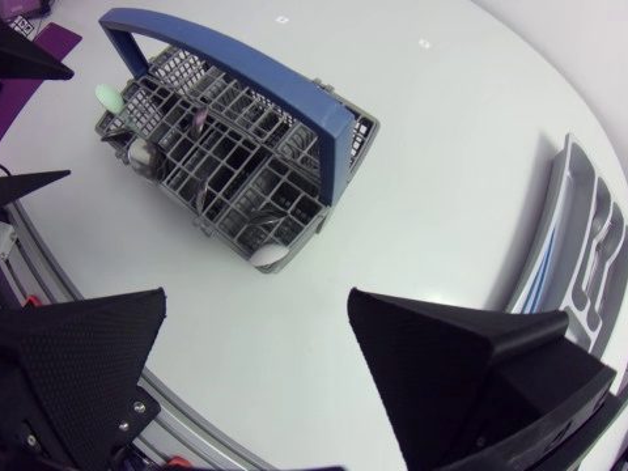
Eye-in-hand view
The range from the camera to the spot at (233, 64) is 4.7 inches.
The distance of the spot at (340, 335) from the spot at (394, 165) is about 8.1 inches.
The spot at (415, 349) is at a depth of 2.7 inches.
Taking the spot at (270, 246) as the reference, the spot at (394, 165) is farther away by 6.5 inches.
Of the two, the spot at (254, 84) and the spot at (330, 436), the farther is the spot at (330, 436).
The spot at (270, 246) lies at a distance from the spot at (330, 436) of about 10.1 inches.
